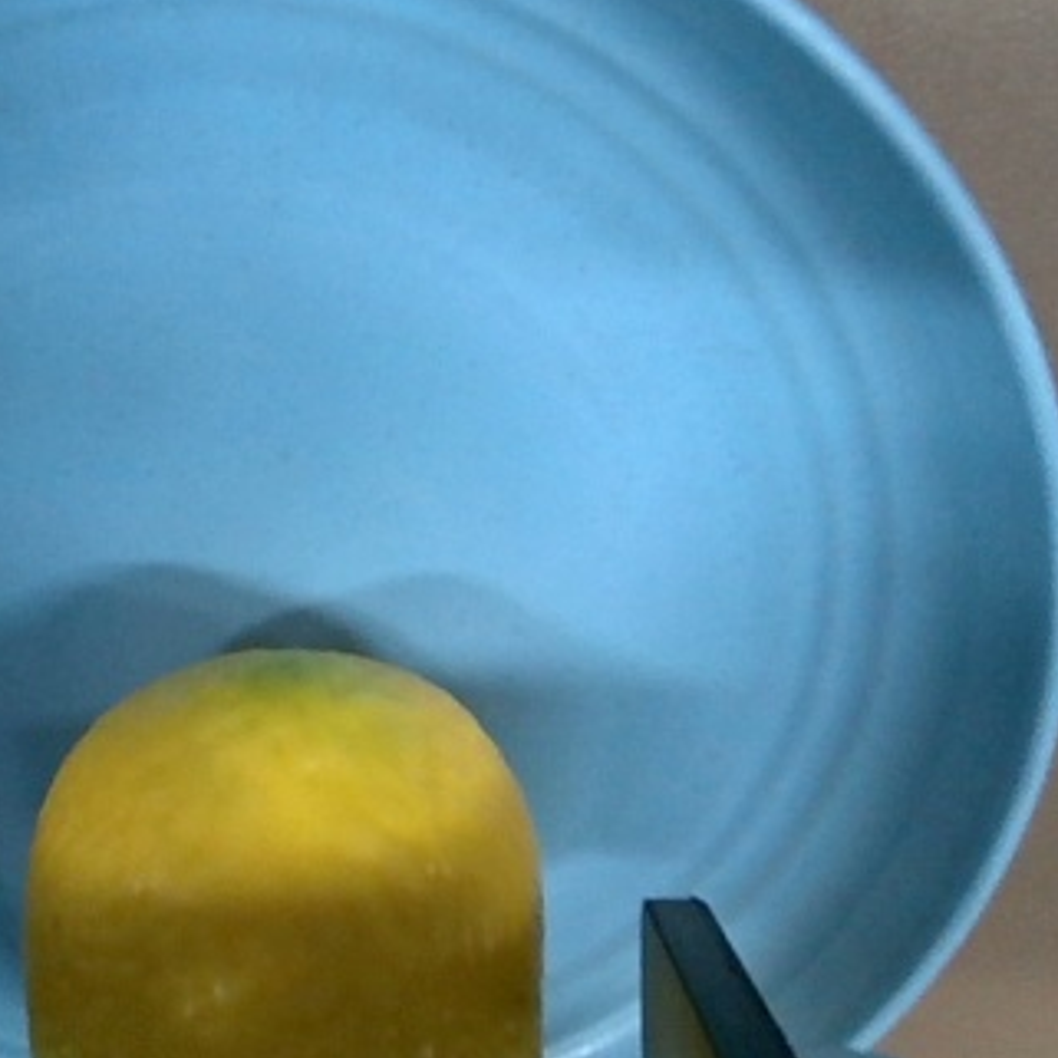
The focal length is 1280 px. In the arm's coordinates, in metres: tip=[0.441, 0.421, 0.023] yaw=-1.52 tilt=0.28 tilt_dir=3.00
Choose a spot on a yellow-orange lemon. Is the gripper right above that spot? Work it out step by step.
Yellow-orange lemon: pixel (285, 921)
Spot straight below the gripper: (270, 921)
Error right in the image ≈ 0.006 m
Error up in the image ≈ 0.030 m
Image right, in the arm's axes = (cos(yaw), sin(yaw)) = (cos(-1.52), sin(-1.52)) = (0.051, -0.999)
Image up, in the arm's axes = (-sin(yaw), cos(yaw)) = (0.999, 0.051)
Move = error right * image right + error up * image up = 0.006 * (0.051, -0.999) + 0.030 * (0.999, 0.051) = (0.030, -0.004) m
Goal = tip + move = (0.441, 0.421) + (0.030, -0.004) = (0.471, 0.417) m
Distance to move = sqrt(0.030^2 + (-0.004)^2) = 0.030 m
Lined up (within 0.02 m)? 0.030 >= 0.02, so no
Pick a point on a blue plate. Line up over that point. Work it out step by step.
Blue plate: pixel (100, 235)
Spot straight below the gripper: (270, 921)
Error right in the image ≈ -0.019 m
Error up in the image ≈ 0.085 m
Image right, in the arm's axes = (cos(yaw), sin(yaw)) = (cos(-1.52), sin(-1.52)) = (0.051, -0.999)
Image up, in the arm's axes = (-sin(yaw), cos(yaw)) = (0.999, 0.051)
Move = error right * image right + error up * image up = -0.019 * (0.051, -0.999) + 0.085 * (0.999, 0.051) = (0.084, 0.023) m
Goal = tip + move = (0.441, 0.421) + (0.084, 0.023) = (0.525, 0.444) m
Distance to move = sqrt(0.084^2 + 0.023^2) = 0.087 m
Already lined up (within 0.02 m)? 0.087 >= 0.02, so no
